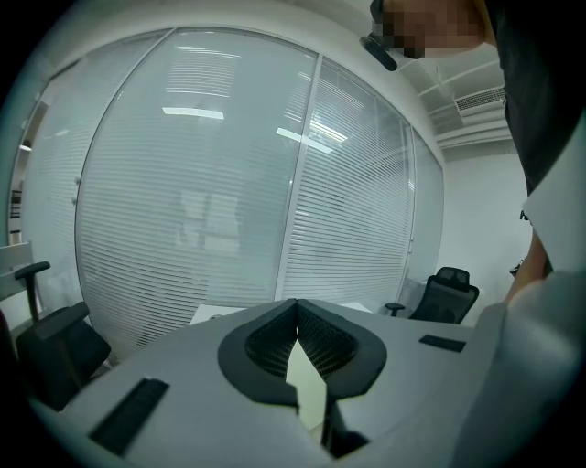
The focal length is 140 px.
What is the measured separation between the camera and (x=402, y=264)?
92.4 cm

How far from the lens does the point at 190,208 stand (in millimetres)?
423

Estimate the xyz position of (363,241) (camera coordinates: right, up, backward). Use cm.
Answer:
(39.2, -4.7, -73.0)

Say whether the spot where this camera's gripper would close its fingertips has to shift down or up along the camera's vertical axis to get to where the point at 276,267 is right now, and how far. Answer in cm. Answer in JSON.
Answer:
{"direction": "down", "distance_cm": 9.0}

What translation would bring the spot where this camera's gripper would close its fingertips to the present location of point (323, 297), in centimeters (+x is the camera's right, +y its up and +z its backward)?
(14.4, -28.0, -56.0)

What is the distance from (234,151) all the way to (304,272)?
0.587 m

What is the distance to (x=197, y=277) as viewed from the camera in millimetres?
452

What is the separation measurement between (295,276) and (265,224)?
0.268 m

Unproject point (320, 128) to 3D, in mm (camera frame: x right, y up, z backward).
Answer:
(130, 516, -575)

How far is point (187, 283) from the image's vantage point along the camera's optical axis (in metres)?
0.438

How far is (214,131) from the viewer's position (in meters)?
0.413

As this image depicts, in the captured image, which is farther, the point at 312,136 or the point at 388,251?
the point at 388,251

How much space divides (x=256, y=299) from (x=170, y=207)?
19.54 inches

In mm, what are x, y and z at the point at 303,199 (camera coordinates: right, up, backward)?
(39, 145, -580)

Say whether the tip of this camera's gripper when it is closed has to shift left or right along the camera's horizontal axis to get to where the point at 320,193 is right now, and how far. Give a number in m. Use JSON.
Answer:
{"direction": "right", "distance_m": 0.108}

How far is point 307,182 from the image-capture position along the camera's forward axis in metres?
0.578

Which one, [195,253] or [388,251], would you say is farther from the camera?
[388,251]

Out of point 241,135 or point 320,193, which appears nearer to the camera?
point 241,135

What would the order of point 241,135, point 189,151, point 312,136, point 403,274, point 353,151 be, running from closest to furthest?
point 189,151, point 241,135, point 312,136, point 353,151, point 403,274

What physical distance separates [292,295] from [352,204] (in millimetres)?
541

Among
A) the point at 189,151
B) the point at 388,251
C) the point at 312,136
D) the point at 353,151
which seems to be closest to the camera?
the point at 189,151

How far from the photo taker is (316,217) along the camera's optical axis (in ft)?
2.001

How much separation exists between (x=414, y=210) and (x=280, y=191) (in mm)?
1106

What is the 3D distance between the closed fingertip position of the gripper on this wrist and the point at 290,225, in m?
0.461

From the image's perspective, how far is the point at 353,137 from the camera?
2.126 ft

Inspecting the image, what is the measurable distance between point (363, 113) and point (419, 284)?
5.502 feet

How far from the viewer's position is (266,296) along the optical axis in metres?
0.565
